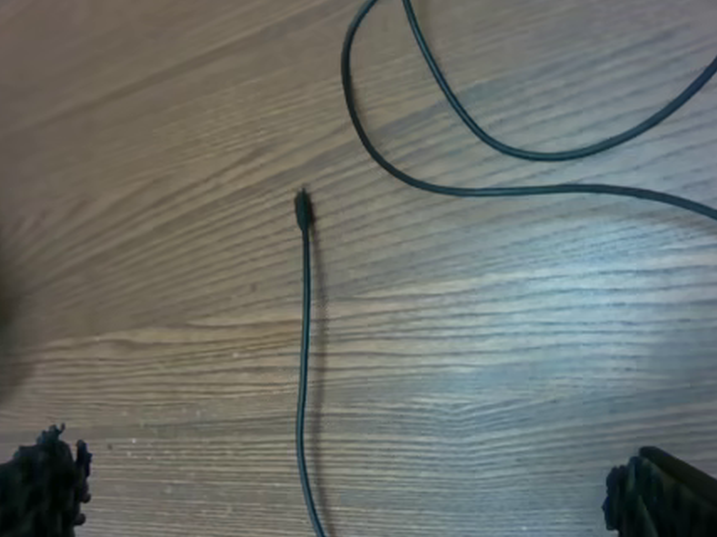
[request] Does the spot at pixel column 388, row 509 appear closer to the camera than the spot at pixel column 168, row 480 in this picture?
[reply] Yes
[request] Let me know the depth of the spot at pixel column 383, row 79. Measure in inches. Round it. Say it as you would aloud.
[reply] Fourteen inches
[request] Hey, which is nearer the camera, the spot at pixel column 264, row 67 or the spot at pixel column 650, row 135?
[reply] The spot at pixel column 650, row 135
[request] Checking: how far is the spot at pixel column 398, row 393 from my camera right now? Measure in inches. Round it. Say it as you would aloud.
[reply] Thirteen inches
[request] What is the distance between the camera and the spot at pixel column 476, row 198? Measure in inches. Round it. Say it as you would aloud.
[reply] Thirteen inches
